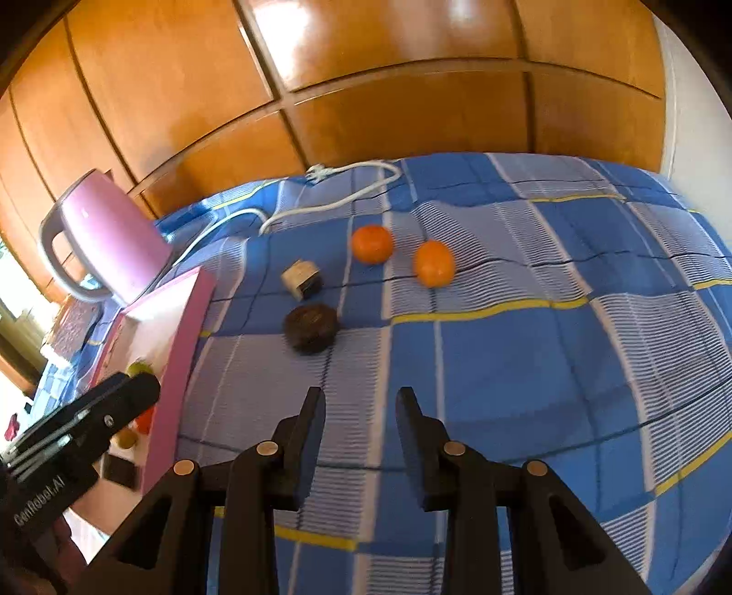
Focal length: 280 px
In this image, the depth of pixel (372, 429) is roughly 16.3 centimeters.
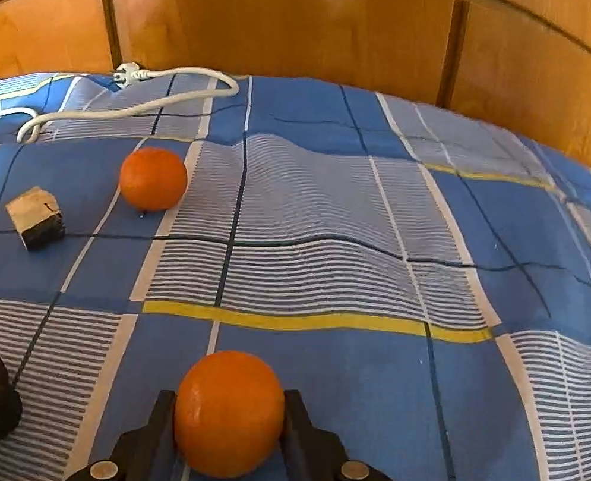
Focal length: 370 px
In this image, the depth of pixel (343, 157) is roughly 26.3 centimeters.
